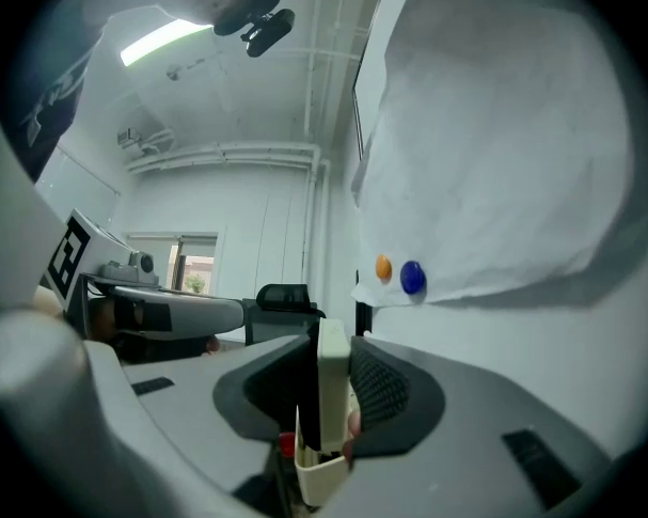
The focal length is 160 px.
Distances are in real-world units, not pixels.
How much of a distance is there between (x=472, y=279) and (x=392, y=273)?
99mm

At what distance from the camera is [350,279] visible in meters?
1.447

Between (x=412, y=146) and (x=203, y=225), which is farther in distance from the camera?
(x=203, y=225)

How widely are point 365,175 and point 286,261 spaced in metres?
1.739

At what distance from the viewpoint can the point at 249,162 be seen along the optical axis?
192.0 cm

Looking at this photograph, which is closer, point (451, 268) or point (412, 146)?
point (451, 268)

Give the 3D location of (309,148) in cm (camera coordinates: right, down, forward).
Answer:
(-19.0, -134.2, 173.6)

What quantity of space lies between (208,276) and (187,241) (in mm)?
638

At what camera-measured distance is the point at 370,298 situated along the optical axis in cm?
21.2

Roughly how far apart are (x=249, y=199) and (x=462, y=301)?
235.2 cm

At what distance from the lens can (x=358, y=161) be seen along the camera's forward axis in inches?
56.30

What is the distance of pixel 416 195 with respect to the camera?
122 millimetres

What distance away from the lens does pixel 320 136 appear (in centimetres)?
210.6

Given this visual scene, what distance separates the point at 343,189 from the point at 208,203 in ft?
6.202

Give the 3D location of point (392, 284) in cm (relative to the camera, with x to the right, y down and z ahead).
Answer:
(7.6, 2.9, 17.1)

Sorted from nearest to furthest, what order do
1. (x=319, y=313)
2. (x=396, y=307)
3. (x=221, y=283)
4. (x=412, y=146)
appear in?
(x=412, y=146) → (x=396, y=307) → (x=319, y=313) → (x=221, y=283)

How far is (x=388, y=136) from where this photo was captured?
0.147m

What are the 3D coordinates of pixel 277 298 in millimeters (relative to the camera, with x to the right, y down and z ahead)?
(-292, 245, 966)

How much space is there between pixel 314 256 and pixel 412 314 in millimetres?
1788

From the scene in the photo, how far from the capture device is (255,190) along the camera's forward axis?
79.59 inches

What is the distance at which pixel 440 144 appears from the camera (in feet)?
0.275

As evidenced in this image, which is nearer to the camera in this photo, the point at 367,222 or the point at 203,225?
the point at 367,222

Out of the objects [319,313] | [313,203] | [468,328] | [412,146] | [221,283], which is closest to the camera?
[468,328]
